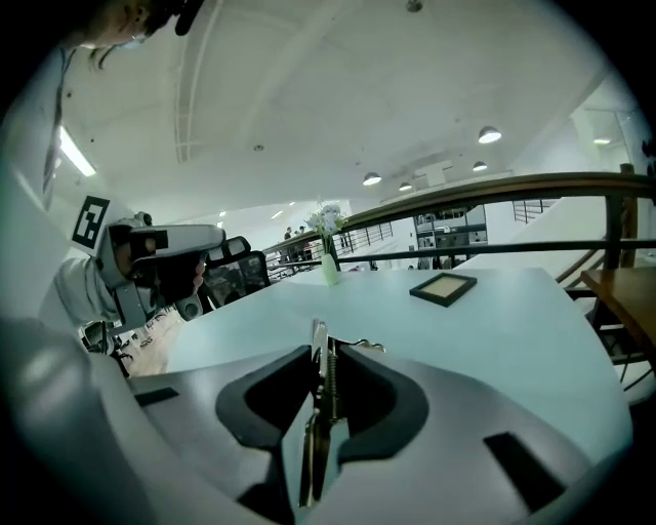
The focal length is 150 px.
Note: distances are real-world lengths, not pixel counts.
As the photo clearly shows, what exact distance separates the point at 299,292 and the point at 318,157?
3.285 metres

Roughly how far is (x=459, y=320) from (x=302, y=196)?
4051mm

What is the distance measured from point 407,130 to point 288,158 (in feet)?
8.957

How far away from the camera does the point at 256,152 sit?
2.122 meters

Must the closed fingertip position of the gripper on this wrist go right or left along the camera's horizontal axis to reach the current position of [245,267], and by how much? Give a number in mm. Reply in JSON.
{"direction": "left", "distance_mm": 611}

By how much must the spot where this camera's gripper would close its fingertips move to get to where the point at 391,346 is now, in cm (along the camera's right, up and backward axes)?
(10.7, -7.7, -12.1)

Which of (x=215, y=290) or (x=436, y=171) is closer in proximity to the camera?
(x=215, y=290)

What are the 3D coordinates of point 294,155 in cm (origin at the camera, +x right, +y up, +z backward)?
(-68.6, 215.1, -255.9)

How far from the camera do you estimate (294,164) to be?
276.0 cm

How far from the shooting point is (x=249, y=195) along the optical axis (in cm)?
279.3

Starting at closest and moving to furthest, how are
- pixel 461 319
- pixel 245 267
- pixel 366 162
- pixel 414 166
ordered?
pixel 461 319 < pixel 245 267 < pixel 366 162 < pixel 414 166

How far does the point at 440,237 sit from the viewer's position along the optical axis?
214.12 inches

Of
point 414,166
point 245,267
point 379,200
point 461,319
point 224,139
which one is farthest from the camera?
point 379,200

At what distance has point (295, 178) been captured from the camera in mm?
3107

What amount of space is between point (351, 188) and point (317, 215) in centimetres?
451.5

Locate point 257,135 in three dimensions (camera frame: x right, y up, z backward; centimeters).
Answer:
(-114.6, 207.3, -187.3)

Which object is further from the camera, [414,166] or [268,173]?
[414,166]

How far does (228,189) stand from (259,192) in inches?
26.07

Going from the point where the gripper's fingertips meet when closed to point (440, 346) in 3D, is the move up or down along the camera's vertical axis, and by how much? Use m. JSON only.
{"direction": "down", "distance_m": 0.069}

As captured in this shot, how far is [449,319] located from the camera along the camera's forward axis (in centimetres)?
23.9

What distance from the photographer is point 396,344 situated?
229mm

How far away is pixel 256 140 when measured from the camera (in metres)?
1.943

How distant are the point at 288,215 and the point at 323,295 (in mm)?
6235

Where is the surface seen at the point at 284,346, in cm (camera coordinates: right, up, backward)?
(-9.6, -16.7, -29.8)

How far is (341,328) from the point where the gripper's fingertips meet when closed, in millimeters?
224

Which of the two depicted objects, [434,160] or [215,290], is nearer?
[215,290]

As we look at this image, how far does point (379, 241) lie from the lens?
5744 millimetres
